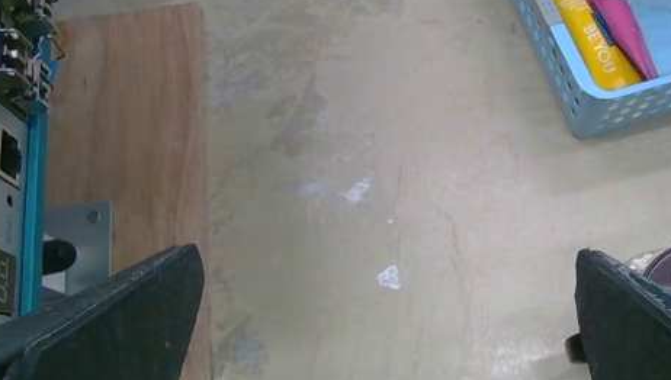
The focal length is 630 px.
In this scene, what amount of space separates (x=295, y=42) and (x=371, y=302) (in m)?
0.228

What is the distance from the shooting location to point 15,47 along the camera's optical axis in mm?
185

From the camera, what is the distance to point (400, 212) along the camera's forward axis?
0.466 metres

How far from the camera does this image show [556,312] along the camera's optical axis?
425 millimetres

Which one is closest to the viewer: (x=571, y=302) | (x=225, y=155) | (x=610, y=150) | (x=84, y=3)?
(x=571, y=302)

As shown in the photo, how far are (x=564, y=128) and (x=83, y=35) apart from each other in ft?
1.318

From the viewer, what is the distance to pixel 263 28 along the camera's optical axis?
0.540m

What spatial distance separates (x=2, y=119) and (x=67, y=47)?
38.7 cm

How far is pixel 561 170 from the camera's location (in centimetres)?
46.0

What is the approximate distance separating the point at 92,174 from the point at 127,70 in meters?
0.091

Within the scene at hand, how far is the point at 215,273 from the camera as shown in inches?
18.45

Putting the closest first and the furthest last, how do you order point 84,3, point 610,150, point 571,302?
1. point 571,302
2. point 610,150
3. point 84,3

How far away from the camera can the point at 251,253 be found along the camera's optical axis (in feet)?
1.543

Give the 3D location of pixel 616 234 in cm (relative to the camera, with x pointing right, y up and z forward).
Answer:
(20.5, -3.3, 43.7)

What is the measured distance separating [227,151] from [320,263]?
118mm

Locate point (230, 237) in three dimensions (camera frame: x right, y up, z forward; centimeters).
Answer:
(-7.5, -3.4, 47.7)

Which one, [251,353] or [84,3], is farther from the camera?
[84,3]

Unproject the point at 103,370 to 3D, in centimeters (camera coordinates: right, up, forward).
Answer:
(-3.7, -2.9, 10.9)

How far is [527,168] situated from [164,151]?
27.7cm

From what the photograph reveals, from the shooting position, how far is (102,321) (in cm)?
10.8

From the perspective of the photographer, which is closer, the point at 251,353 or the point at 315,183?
the point at 251,353

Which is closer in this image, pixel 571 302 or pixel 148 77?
pixel 571 302

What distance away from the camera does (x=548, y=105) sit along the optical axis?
480 millimetres
